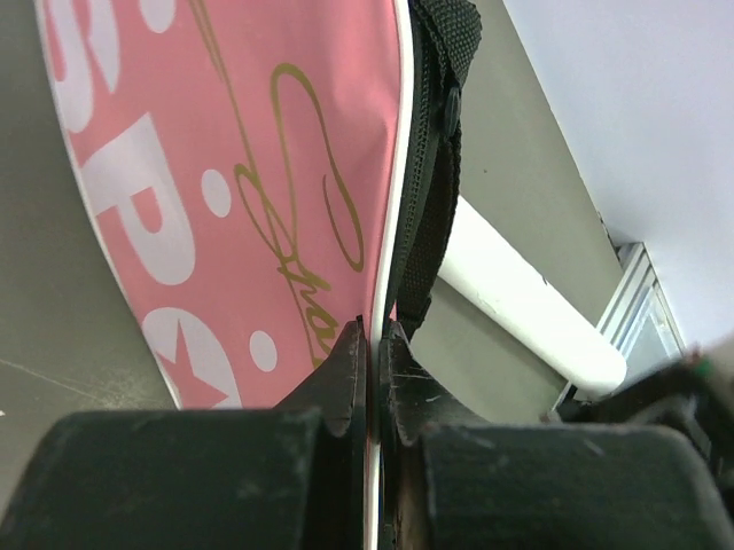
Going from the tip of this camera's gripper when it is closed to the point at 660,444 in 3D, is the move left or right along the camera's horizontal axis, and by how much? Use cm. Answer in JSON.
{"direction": "right", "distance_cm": 2.0}

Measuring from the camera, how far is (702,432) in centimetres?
12.7

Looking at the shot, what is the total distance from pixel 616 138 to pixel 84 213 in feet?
2.020

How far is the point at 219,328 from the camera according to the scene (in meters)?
0.232

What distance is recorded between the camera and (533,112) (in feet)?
1.744

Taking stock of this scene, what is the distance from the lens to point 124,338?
0.275 meters

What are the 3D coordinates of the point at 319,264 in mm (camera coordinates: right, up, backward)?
(-19, 4, -158)

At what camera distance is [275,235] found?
0.175 meters

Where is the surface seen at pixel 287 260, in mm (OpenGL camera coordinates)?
(-33, 6, -174)

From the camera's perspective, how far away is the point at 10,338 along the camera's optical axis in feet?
0.796

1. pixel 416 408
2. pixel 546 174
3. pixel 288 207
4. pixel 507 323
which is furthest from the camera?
pixel 546 174

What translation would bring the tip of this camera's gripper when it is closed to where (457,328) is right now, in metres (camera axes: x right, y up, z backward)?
(0.083, -0.033, -0.297)

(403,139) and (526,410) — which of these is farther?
(526,410)

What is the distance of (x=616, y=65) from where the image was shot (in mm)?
534

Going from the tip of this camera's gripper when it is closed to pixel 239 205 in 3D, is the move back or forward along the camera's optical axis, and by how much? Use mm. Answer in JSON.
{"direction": "forward", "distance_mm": 38}

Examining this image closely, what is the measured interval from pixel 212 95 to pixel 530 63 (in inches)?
18.57

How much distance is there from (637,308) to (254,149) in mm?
682

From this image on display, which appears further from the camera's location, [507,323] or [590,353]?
[590,353]

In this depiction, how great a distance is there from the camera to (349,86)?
12.3 centimetres

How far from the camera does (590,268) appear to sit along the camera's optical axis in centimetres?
59.8

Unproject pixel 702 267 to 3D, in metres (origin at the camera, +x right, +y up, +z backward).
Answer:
(0.489, 0.012, -0.658)

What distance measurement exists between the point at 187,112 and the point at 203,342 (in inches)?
4.77

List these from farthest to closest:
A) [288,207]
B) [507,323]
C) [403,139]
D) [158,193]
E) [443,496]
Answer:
[507,323] → [158,193] → [288,207] → [403,139] → [443,496]

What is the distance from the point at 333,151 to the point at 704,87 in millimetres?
556

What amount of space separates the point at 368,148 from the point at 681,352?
0.845 meters

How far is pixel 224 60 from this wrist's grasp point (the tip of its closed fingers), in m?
0.114

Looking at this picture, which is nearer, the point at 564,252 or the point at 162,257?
the point at 162,257
